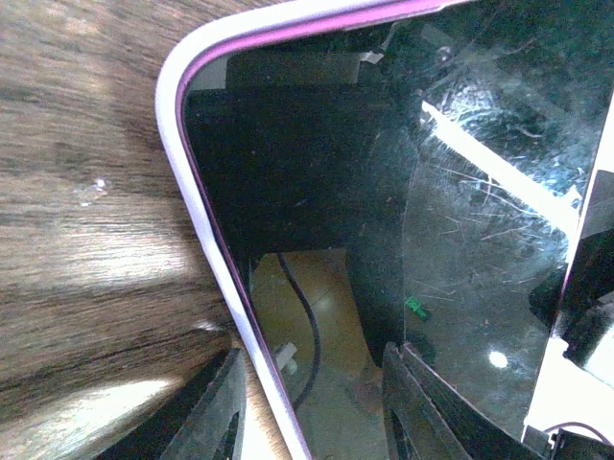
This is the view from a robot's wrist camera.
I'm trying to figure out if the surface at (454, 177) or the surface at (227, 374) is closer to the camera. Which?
Of the surface at (227, 374) and the surface at (454, 177), the one nearer the lens is the surface at (227, 374).

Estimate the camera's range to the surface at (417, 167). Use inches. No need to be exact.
From where the picture was taken, the surface at (417, 167) is about 4 inches away.

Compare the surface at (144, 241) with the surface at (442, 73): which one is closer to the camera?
Of the surface at (144, 241) and the surface at (442, 73), the camera is closer to the surface at (144, 241).

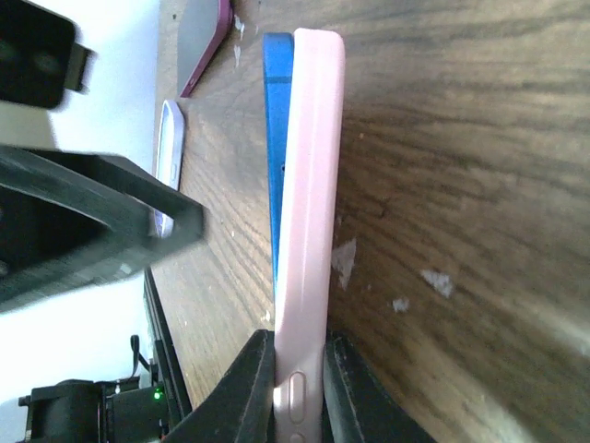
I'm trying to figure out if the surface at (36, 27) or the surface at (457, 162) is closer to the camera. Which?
Of the surface at (457, 162) and the surface at (36, 27), the one nearer the lens is the surface at (457, 162).

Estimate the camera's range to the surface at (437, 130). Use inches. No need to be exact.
From where the picture was taken, the surface at (437, 130) is about 4 inches away.

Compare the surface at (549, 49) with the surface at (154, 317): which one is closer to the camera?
Of the surface at (549, 49) and the surface at (154, 317), the camera is closer to the surface at (549, 49).

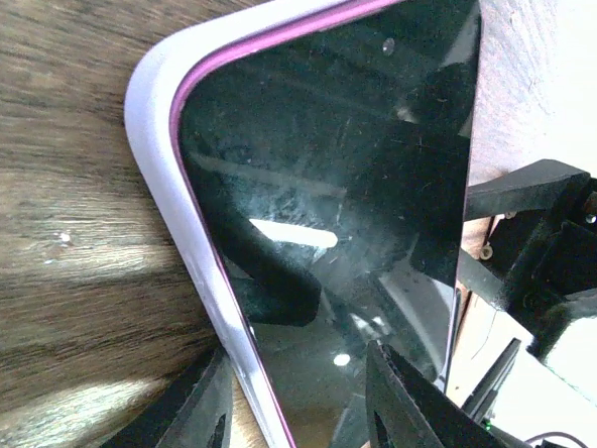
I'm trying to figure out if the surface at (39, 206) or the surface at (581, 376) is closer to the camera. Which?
Of the surface at (581, 376) and the surface at (39, 206), the one nearer the lens is the surface at (39, 206).

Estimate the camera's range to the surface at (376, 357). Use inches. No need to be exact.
From where the picture was taken, the surface at (376, 357) is about 3 inches away.

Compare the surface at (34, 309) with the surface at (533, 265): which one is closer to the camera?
Of the surface at (34, 309) and the surface at (533, 265), the camera is closer to the surface at (34, 309).

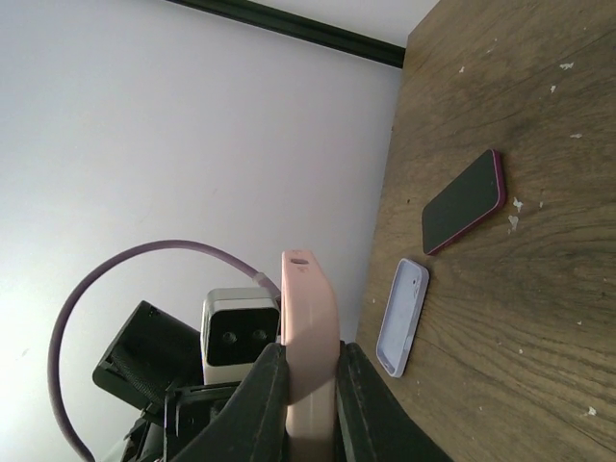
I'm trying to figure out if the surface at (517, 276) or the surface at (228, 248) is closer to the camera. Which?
Of the surface at (228, 248) and the surface at (517, 276), the one nearer the lens is the surface at (517, 276).

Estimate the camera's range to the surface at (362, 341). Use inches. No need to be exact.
From where the picture was taken, the surface at (362, 341) is about 25 inches away.

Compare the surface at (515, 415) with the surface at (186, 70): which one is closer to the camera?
Of the surface at (515, 415) and the surface at (186, 70), the camera is closer to the surface at (515, 415).

